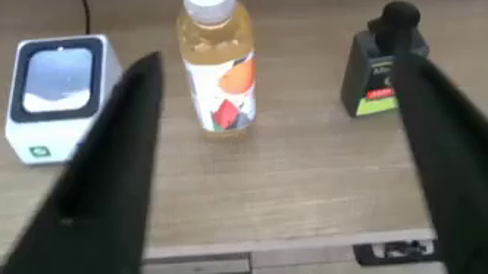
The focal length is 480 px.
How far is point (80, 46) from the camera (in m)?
0.490
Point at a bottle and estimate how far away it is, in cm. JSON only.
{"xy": [213, 24], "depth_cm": 37.0}
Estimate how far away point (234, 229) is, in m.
0.454
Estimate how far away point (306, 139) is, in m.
0.504
